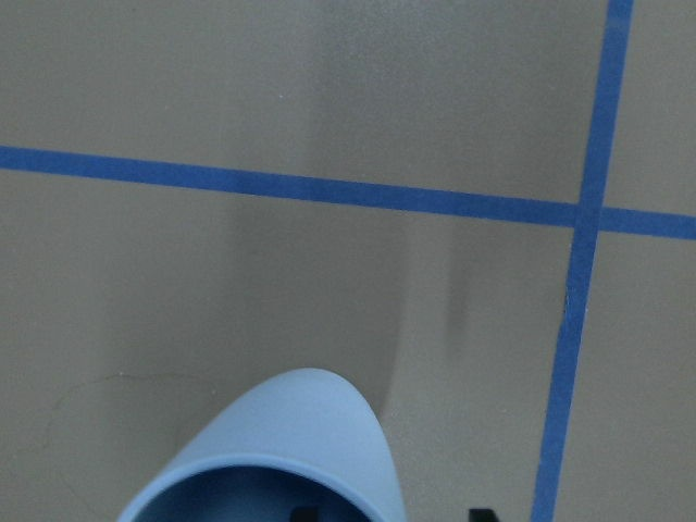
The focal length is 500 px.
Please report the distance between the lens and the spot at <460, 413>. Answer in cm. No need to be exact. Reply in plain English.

In this image, the depth of the spot at <460, 413> is roughly 23cm.

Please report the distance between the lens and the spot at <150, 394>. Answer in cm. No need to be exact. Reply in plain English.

In this image, the depth of the spot at <150, 394> is roughly 23cm.

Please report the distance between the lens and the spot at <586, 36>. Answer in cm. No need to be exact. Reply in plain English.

In this image, the depth of the spot at <586, 36> is roughly 21cm.

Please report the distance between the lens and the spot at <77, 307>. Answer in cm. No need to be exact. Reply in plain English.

In this image, the depth of the spot at <77, 307> is roughly 23cm.

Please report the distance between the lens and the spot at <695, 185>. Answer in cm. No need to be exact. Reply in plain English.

In this image, the depth of the spot at <695, 185> is roughly 21cm.

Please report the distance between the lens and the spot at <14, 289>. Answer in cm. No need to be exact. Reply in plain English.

In this image, the depth of the spot at <14, 289> is roughly 23cm.

